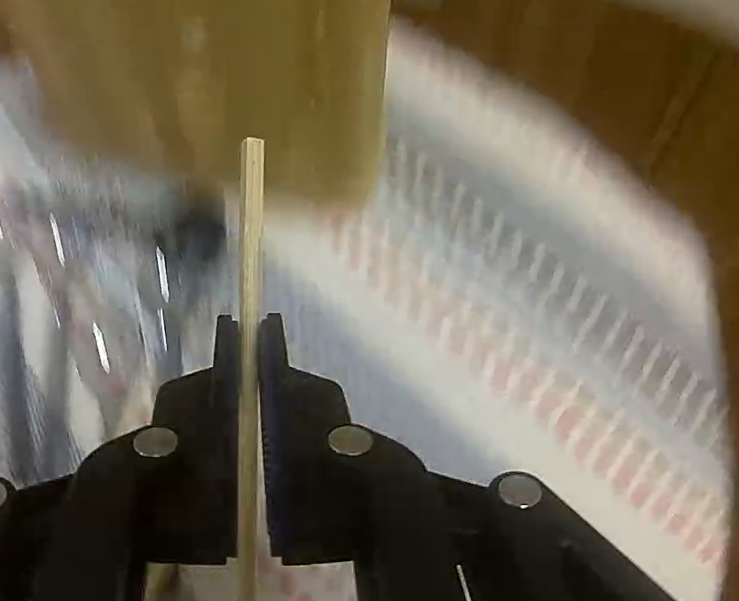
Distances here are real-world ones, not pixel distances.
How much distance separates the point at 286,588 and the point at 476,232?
0.183 m

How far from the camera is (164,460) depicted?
0.075m

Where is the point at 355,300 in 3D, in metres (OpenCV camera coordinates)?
(-0.006, 0.000, 0.248)

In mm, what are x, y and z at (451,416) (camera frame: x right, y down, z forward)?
(35, 49, 227)

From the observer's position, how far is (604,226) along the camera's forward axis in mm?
272

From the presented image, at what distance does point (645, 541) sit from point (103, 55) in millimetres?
314

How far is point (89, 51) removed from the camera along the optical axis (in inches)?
7.41

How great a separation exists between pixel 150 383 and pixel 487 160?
206mm

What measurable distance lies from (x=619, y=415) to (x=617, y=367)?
0.075 ft

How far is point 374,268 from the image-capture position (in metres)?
0.256

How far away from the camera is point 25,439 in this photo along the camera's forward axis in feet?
0.675

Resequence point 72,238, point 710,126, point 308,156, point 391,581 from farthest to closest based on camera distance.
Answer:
point 710,126, point 72,238, point 308,156, point 391,581

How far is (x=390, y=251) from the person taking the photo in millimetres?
261

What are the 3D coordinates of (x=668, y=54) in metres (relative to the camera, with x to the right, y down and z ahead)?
(0.242, -0.170, 0.347)

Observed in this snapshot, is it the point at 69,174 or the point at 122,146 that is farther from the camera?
the point at 69,174

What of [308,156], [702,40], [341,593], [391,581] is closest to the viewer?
[391,581]

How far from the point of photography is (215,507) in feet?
0.242

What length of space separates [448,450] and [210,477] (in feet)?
0.517

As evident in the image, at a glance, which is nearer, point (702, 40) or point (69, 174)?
point (69, 174)

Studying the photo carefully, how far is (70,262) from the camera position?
247 millimetres

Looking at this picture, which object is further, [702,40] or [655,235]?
[702,40]

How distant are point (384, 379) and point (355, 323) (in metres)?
0.029

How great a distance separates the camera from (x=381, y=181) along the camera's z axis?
0.279 m
